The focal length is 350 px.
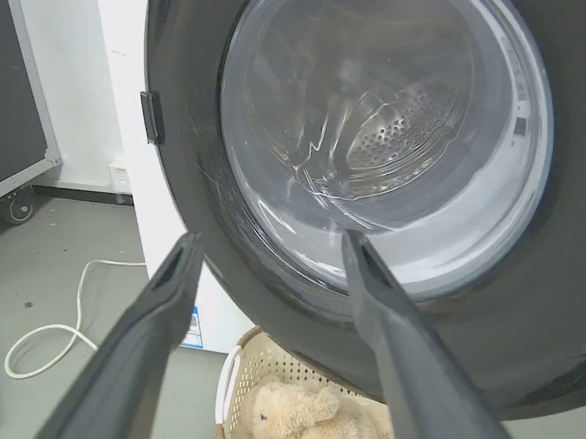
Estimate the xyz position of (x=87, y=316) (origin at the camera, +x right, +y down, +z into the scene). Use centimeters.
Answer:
(-44.7, 21.2, 74.1)

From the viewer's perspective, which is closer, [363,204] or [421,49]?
[421,49]

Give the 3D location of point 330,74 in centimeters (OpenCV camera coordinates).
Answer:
(4.4, -17.2, 41.4)

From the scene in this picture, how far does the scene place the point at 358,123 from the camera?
43.9 cm

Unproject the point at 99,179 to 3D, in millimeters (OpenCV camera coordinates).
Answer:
(-648, -133, 1148)

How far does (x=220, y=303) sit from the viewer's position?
575 millimetres

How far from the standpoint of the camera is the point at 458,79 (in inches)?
15.45

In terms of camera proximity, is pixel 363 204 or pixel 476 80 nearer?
pixel 476 80

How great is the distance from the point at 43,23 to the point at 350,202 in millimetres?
1005

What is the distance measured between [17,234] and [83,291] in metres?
0.409

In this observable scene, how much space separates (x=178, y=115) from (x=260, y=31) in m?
0.132

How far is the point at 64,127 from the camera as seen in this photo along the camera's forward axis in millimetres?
1062

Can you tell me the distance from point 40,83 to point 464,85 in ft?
3.731

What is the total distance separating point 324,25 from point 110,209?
101.2cm

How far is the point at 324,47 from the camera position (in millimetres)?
397

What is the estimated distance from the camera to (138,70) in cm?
40.3

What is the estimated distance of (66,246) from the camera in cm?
96.4

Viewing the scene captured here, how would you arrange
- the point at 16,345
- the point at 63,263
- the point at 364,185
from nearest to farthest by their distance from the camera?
the point at 364,185
the point at 16,345
the point at 63,263

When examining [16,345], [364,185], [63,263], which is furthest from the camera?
[63,263]

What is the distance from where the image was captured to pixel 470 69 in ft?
1.254

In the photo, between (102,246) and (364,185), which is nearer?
(364,185)

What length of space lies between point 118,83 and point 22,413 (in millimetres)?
567

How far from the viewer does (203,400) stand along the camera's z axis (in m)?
0.591
